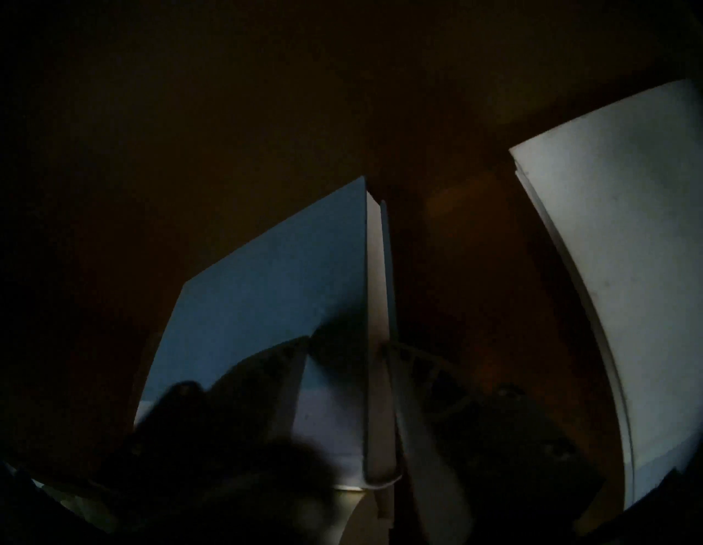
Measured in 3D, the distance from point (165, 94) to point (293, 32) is 7.7 centimeters.
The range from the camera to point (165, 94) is 12.2 centimeters.
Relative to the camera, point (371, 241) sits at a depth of 14.5 centimeters.
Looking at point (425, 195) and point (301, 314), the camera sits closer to point (301, 314).
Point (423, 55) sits 11.2 centimeters from the camera.
